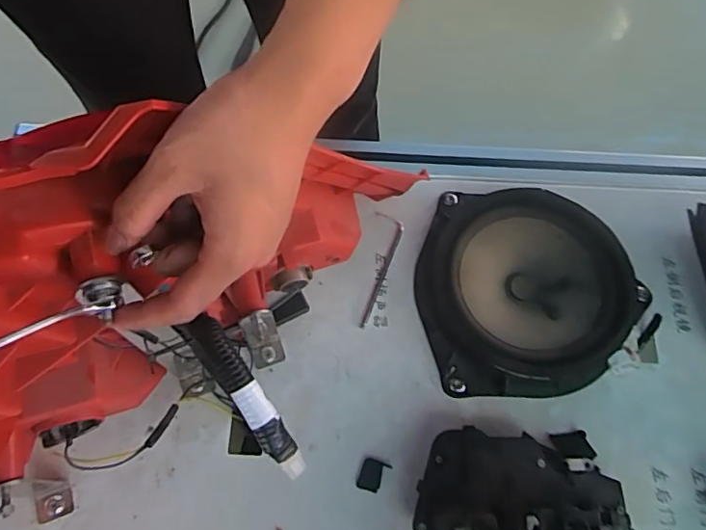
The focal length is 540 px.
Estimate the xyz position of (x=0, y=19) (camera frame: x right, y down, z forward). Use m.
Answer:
(-0.313, -0.217, 0.469)

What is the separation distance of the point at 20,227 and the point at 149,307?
0.07 metres

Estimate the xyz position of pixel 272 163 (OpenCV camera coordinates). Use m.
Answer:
(-0.036, -0.045, 0.238)

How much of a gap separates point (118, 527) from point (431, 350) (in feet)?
0.87

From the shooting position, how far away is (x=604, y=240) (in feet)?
1.48

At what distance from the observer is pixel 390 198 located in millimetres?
488

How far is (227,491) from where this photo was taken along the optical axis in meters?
0.40

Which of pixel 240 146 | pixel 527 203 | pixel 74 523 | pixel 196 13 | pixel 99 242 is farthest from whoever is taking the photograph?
pixel 196 13

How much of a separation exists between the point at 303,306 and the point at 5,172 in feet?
0.82

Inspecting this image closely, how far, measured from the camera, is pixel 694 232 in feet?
1.51

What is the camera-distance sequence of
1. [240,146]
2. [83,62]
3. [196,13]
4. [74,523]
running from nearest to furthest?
[240,146], [74,523], [83,62], [196,13]

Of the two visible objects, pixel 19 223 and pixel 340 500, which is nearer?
pixel 19 223

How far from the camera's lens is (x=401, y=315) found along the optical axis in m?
0.45

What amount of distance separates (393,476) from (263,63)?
1.001 ft

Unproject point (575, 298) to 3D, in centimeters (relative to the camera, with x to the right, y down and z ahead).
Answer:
(18.4, 2.7, 44.7)

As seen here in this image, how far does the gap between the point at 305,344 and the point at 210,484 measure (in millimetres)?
125

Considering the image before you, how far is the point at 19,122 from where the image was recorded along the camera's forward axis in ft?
1.65

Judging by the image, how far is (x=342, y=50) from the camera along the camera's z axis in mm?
234

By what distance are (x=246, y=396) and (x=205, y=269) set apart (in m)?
0.06

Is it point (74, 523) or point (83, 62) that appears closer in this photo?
point (74, 523)

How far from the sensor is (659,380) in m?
0.45

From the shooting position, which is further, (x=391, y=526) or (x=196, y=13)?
(x=196, y=13)

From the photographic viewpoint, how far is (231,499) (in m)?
0.40
